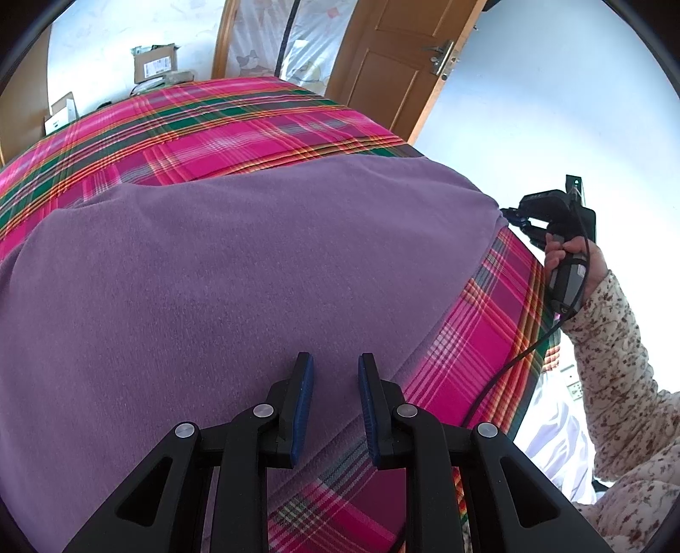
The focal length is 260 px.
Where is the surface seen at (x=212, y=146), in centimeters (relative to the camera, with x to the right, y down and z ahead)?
(-13.3, -15.3, 22.3)

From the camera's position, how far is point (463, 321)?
0.184 meters

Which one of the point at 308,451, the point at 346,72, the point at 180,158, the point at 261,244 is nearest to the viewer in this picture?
the point at 308,451

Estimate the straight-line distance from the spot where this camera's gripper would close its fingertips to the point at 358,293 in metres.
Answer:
0.045

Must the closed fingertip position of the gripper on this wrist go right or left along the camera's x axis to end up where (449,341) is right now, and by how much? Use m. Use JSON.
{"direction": "right", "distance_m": 0.078}

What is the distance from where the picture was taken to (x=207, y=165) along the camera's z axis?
0.202 metres

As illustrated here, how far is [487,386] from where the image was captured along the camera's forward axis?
157 millimetres

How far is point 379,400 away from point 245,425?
0.046 m

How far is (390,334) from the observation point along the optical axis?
0.151m

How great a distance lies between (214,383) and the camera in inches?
4.18

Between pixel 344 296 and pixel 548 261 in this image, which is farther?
pixel 548 261

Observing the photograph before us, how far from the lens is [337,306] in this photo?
148mm

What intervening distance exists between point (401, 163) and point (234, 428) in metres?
0.292

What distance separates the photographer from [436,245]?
21.1 centimetres

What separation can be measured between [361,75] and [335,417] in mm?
1639

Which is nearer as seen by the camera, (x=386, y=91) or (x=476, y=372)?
(x=476, y=372)

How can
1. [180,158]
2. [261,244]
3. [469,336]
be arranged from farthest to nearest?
[180,158] > [469,336] > [261,244]

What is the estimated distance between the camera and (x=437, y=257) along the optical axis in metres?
0.203

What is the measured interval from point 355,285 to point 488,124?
1238 millimetres

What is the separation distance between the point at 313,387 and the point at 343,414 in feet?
0.067

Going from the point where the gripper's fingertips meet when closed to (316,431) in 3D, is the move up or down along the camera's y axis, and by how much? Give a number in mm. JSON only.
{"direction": "down", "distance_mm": 31}

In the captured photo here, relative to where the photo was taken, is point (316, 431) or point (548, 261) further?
point (548, 261)

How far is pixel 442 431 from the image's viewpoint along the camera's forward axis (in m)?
0.066

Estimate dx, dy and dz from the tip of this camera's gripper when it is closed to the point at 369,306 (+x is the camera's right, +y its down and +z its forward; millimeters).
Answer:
(19, -26, 25)

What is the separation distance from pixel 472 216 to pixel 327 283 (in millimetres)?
213

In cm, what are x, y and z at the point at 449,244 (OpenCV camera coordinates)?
(10.1, -4.3, 22.0)

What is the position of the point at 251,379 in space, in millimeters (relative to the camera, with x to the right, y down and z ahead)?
(-40, 41, 113)
